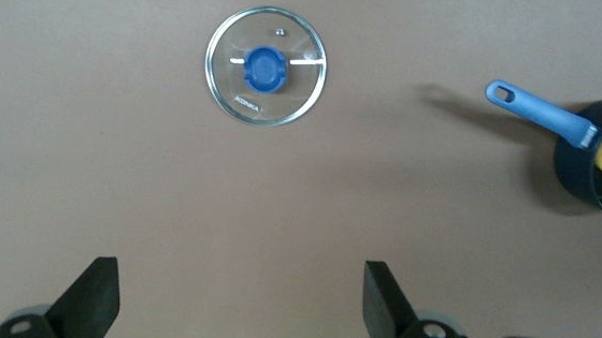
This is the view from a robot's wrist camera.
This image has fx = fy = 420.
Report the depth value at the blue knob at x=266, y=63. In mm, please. About 550mm.
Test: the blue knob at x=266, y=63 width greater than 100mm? no
